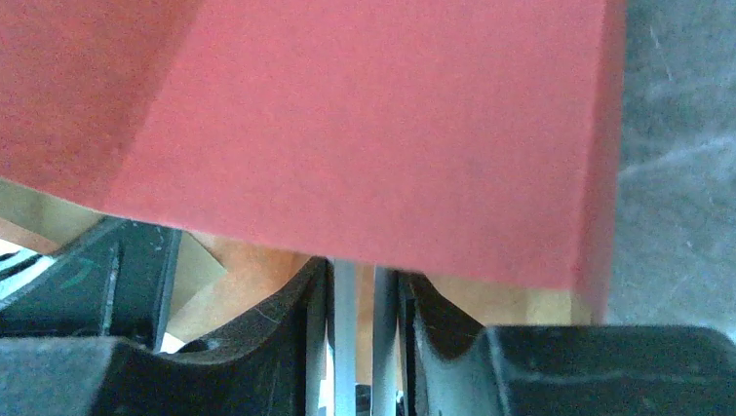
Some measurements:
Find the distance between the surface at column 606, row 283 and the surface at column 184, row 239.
20.8 cm
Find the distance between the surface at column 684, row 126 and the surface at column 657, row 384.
15.7 cm
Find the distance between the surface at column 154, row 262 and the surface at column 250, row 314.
12.5 cm
